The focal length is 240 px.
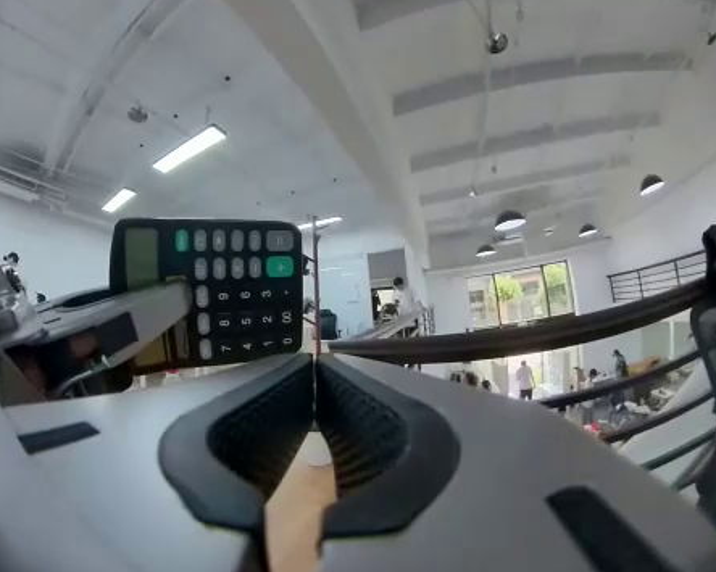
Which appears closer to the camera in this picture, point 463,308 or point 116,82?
point 116,82

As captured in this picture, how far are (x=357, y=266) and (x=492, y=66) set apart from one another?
500.3cm

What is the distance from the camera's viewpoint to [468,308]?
6.969 metres

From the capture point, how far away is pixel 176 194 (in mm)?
4391

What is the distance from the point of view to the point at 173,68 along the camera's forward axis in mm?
1550

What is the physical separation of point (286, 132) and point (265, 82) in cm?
102.2

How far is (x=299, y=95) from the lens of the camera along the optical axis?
249.3cm

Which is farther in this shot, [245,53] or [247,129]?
[247,129]

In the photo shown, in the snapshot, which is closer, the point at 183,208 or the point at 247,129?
the point at 247,129

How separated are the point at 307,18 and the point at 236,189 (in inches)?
195.70

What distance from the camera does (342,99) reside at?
40.42 inches

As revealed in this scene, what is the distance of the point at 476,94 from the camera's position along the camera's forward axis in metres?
2.633

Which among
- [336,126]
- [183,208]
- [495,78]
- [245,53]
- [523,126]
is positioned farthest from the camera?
[183,208]

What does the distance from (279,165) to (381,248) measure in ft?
10.661

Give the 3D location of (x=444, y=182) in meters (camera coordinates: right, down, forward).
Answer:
(2.005, -2.232, 5.135)

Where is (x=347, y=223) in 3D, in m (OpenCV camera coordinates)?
(-0.258, -1.685, 6.446)

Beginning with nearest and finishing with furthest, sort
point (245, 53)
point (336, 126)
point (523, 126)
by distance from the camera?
point (336, 126), point (245, 53), point (523, 126)

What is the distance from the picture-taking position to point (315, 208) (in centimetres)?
618.1

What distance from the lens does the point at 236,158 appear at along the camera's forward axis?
360.6cm

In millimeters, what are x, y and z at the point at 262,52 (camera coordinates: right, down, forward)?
(-943, -2480, 1730)

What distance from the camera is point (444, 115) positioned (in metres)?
3.163

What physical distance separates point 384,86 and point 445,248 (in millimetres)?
5428

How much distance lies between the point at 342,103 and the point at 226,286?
130.4cm
